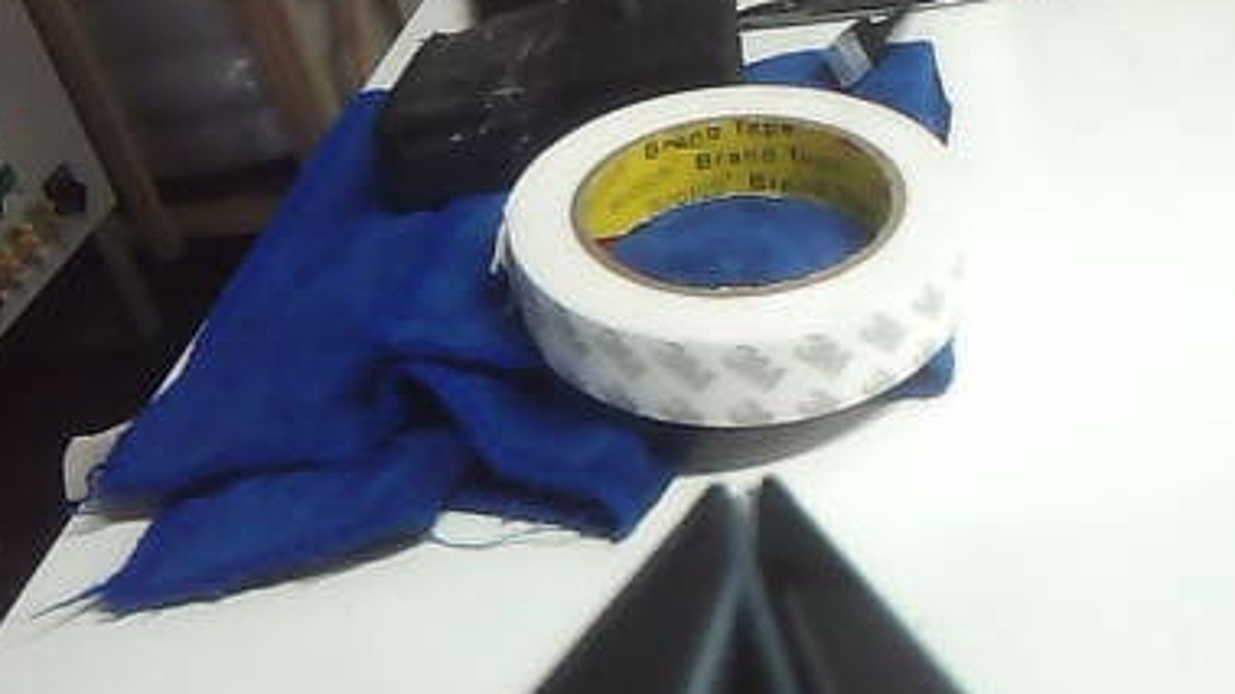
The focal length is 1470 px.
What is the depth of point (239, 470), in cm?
37.3
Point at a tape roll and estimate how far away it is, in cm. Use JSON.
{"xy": [809, 347], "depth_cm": 32.6}
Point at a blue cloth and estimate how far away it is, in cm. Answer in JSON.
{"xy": [366, 389], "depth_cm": 38.1}
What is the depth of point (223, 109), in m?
2.356
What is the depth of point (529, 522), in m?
0.353
